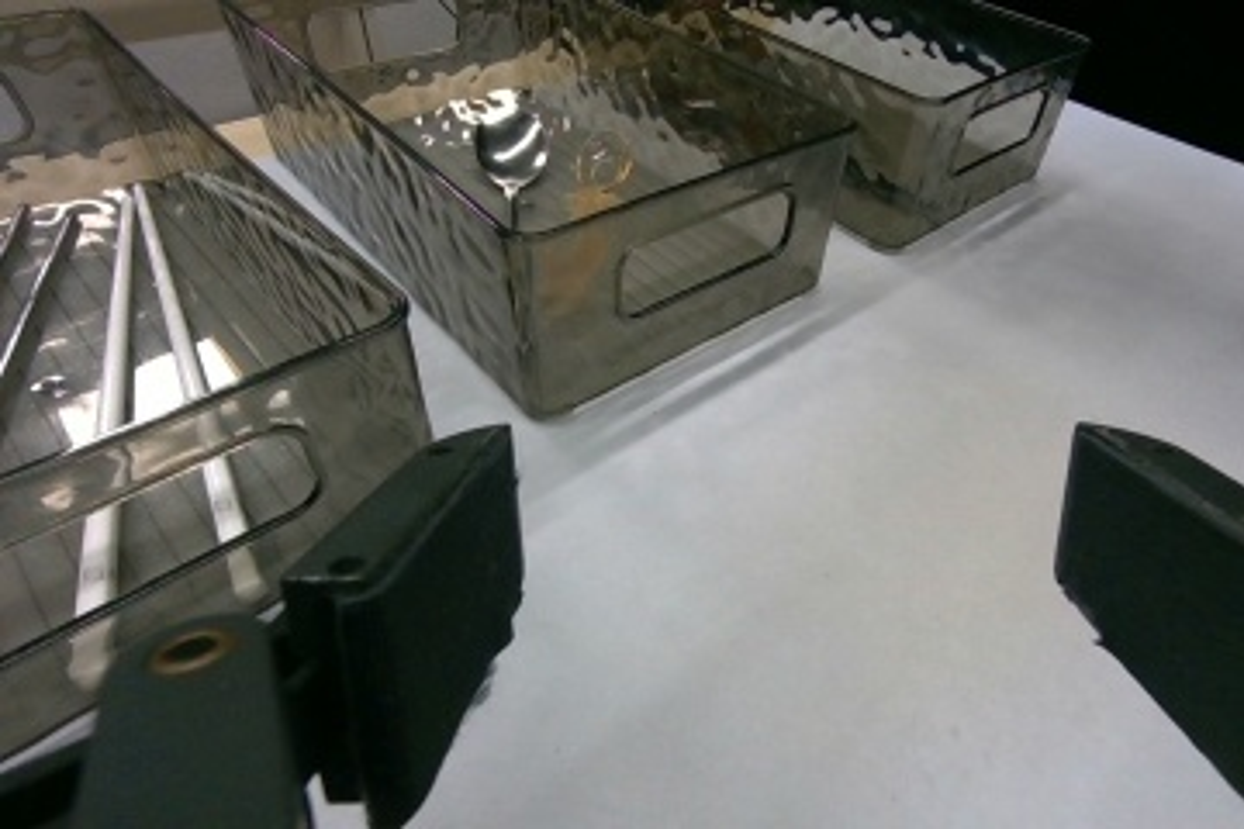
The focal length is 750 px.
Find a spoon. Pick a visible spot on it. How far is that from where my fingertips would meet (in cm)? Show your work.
Where the fingertips would meet: pixel (795, 465), depth ≈ 11.4 cm
Spoon: pixel (509, 139), depth ≈ 37.1 cm
Ahead = object depth − fingertip depth = 37.1 − 11.4 = 25.7 cm
Right of the fingertips ≈ -12.0 cm
Down from the fingertips ≈ -14.4 cm
Total distance = √(ahead² + right² + down²) = √(25.7² + (-12.0)² + (-14.4)²) = 31.8 cm
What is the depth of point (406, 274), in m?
0.301
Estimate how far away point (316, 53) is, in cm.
37.8
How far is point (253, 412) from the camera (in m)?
0.167
